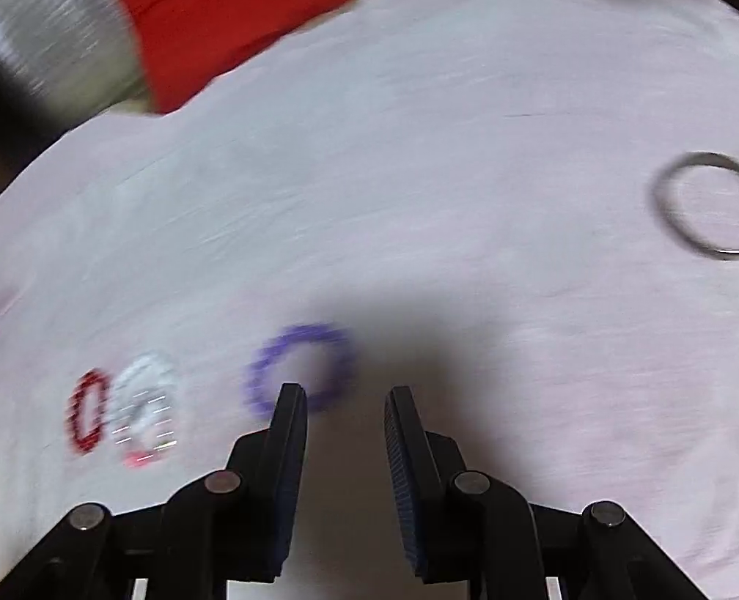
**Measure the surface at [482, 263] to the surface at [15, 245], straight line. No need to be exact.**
It's about 717 mm.

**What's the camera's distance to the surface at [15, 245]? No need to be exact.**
Around 561 mm.

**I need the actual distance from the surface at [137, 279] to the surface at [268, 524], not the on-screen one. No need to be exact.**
They're about 336 mm apart.

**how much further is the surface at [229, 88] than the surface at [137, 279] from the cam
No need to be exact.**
I'd say 155 mm.

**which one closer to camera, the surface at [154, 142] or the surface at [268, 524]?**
The surface at [268, 524].

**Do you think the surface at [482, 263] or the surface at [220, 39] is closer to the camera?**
That's the surface at [482, 263].

